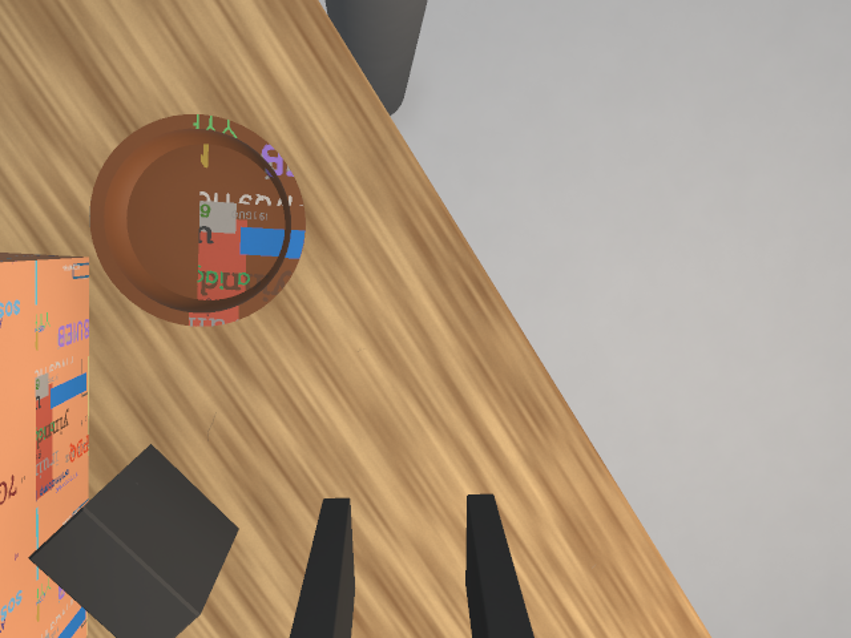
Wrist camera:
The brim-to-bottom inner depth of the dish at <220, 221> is 1 cm.
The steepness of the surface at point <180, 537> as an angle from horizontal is 90 degrees.
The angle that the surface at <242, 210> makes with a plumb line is 90 degrees.
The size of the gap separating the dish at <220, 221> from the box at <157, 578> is 5 cm.
